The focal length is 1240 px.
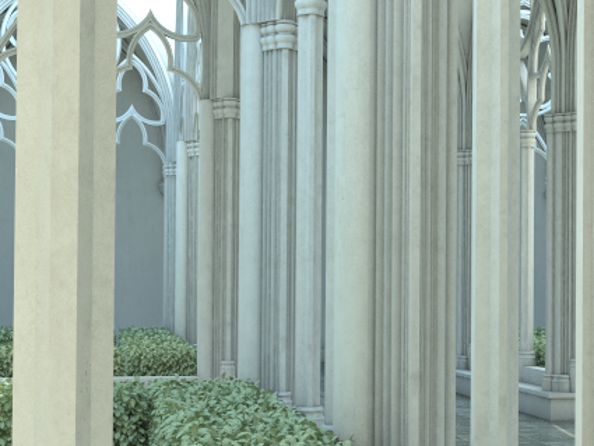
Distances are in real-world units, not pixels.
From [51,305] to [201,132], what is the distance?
1331 centimetres

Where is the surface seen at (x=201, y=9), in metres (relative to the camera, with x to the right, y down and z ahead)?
(-1.19, -2.70, 15.90)

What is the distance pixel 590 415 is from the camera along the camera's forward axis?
3194 millimetres

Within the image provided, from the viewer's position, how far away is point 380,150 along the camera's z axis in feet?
21.4

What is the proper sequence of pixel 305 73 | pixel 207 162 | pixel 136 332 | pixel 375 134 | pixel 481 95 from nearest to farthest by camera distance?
pixel 481 95, pixel 375 134, pixel 305 73, pixel 207 162, pixel 136 332

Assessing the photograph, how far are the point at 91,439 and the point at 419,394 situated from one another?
3.94 meters

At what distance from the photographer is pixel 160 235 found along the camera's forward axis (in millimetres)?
28253

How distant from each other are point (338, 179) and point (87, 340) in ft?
13.5

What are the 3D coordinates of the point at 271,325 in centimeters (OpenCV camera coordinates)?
(-22, 90, 1094)

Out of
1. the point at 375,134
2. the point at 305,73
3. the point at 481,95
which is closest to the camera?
the point at 481,95

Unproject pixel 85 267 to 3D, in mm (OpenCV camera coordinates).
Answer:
(-430, 92, 2568)

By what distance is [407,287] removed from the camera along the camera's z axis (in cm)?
636

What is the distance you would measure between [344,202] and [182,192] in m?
13.8

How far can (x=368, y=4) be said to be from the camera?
6588 mm

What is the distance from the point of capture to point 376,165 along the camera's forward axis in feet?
21.5

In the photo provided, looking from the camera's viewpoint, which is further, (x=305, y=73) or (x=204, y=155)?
(x=204, y=155)

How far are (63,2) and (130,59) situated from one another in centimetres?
1339

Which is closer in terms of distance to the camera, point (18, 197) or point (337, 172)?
point (18, 197)

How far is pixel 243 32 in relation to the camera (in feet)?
36.9

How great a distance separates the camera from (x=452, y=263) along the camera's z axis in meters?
6.69

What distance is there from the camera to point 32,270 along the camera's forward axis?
2575mm

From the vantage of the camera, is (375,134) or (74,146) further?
(375,134)

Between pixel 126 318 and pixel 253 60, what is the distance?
1758cm
